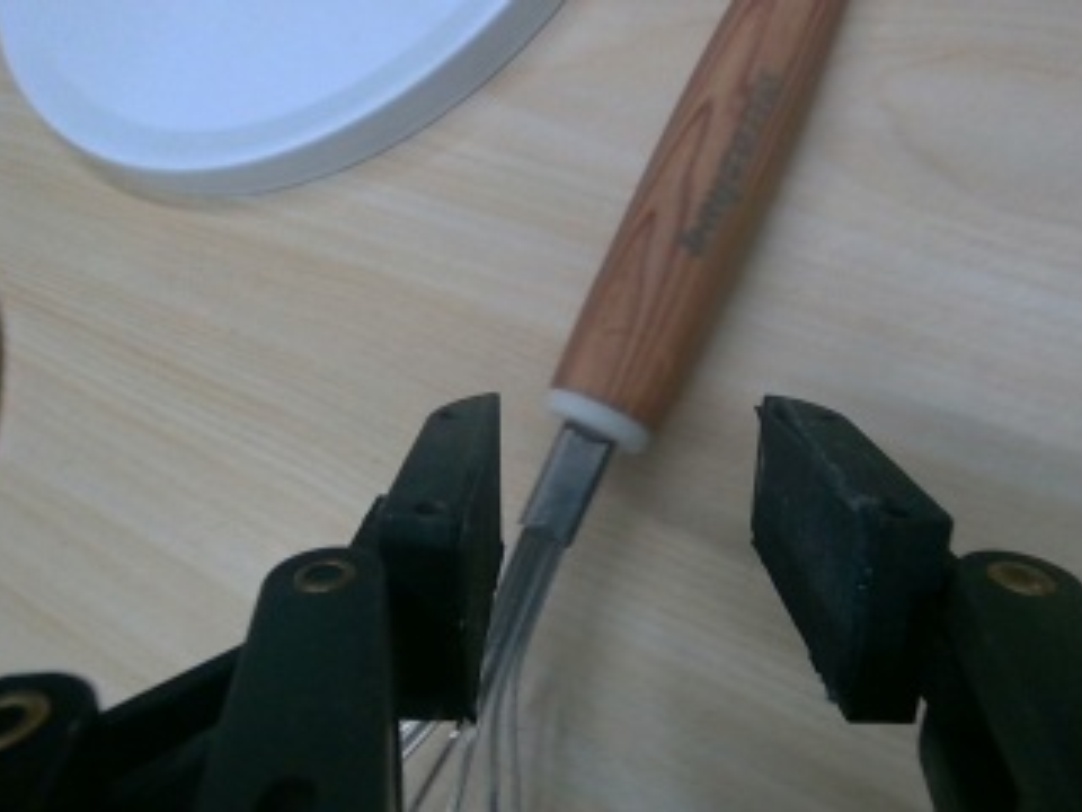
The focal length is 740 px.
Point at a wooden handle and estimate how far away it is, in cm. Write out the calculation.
Location: (704, 187)
Edges: (648, 171), (753, 219)
Size in pixels = √((753 − 648)² + (219 − 171)²) = 115 px
Physical size ≈ 2.1 cm
Distance from the camera = focal length × physical size / size in pixels = 740 × 2.1 / 115 = 13.5 cm
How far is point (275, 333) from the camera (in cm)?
18.1
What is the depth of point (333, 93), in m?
0.18
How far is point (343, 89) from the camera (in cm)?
17.7
